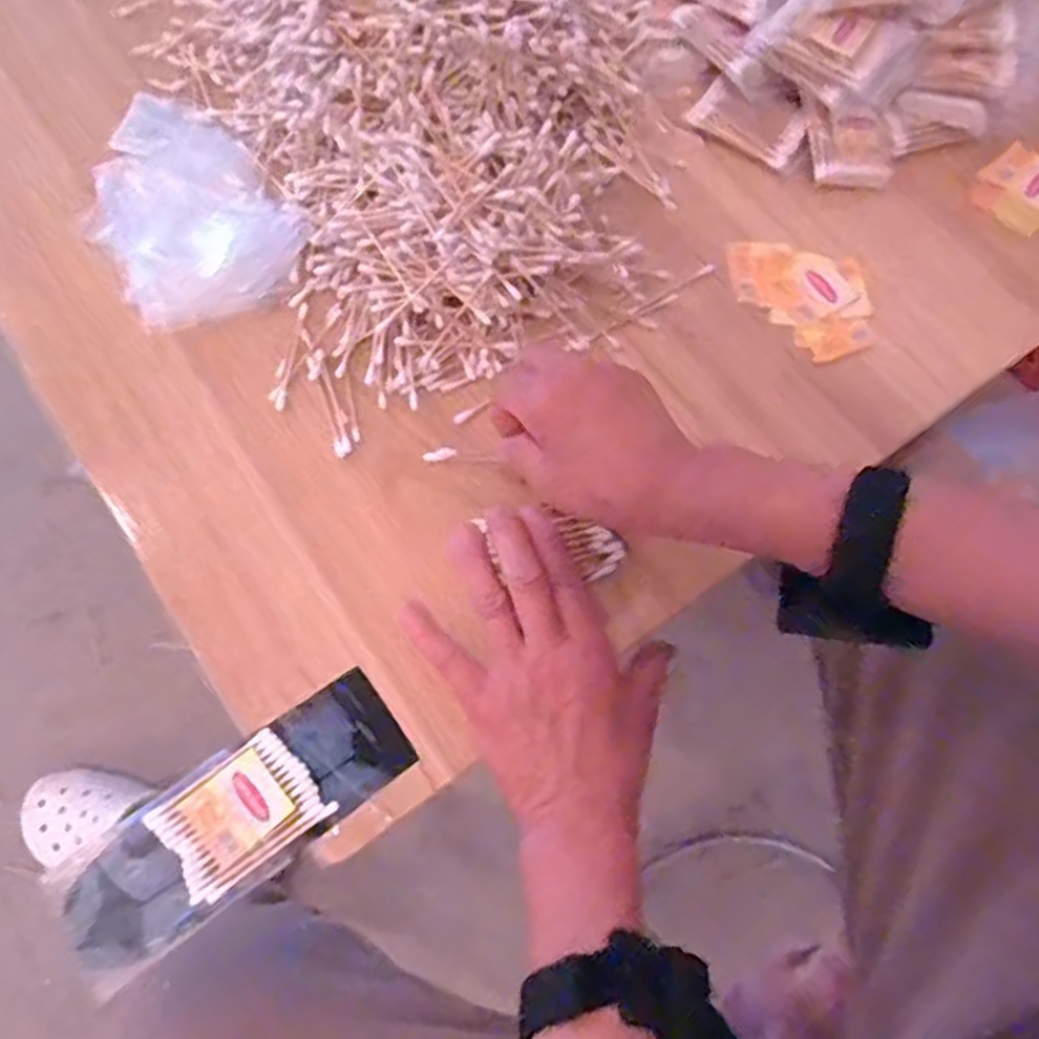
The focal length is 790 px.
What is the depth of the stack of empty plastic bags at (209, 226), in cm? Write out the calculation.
Opposite edges: (133, 98), (281, 289)
Physical size ≈ 15.6 cm
Apparent size = sqrt((281 - 133)^2 + (289 - 98)^2) = 242 px
Distance = focal length * physical size / apparent size = 790 * 15.6 / 242 = 50.9 cm
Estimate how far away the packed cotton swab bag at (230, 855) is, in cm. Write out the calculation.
Opposite edges: (68, 943), (387, 705)
Physical size ≈ 19.9 cm
Apparent size = sqrt((387 - 68)^2 + (943 - 705)^2) = 398 px
Distance = focal length * physical size / apparent size = 790 * 19.9 / 398 = 39.5 cm
